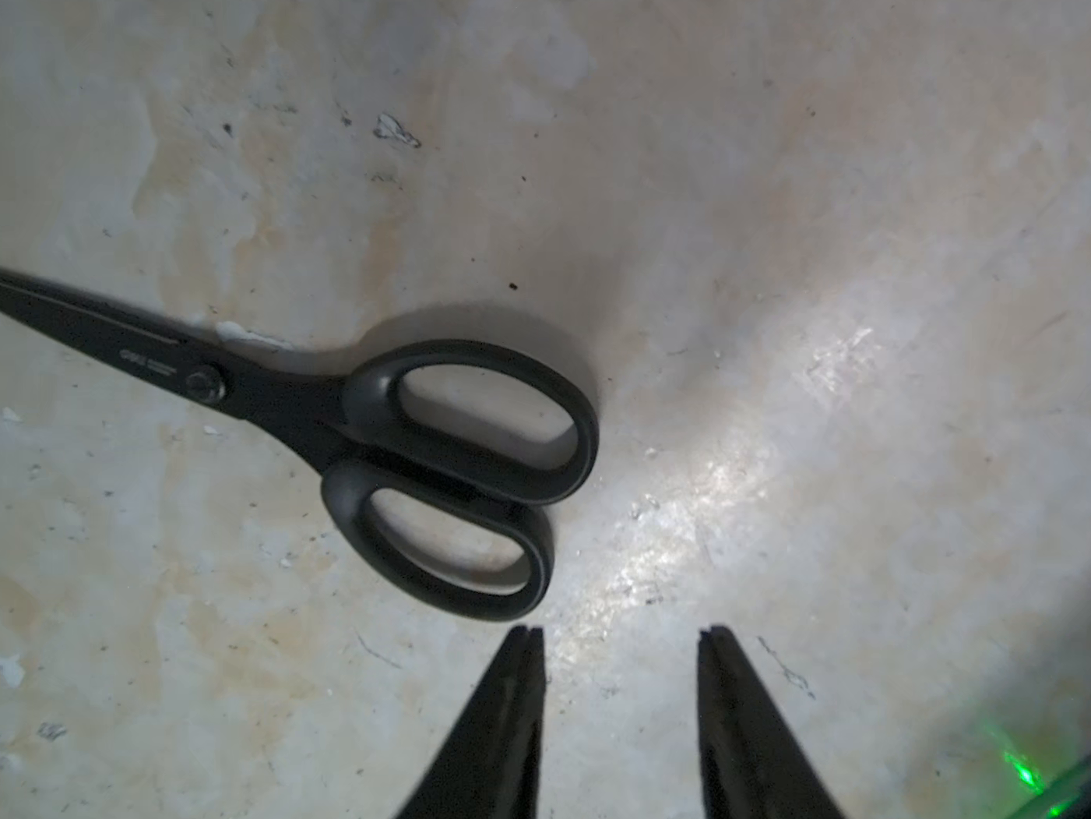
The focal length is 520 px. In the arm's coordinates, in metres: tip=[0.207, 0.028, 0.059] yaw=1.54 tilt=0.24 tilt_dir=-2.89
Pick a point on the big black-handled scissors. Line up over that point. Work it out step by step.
Big black-handled scissors: pixel (341, 419)
Going straight down, the gripper lands at: (614, 514)
Error right in the image ≈ -0.071 m
Error up in the image ≈ 0.026 m
Image right, in the arm's axes = (cos(yaw), sin(yaw)) = (cos(1.54), sin(1.54)) = (0.031, 1.000)
Image up, in the arm's axes = (-sin(yaw), cos(yaw)) = (-1.000, 0.031)
Move = error right × image right + error up × image up = -0.071 × (0.031, 1.000) + 0.026 × (-1.000, 0.031) = (-0.028, -0.070) m
New position = tip + move = (0.207, 0.028) + (-0.028, -0.070) = (0.179, -0.042) m
Distance to move = √((-0.028)² + (-0.070)²) = 0.075 m
Already lined up (within 0.02 m)? 0.075 ≥ 0.02, so no
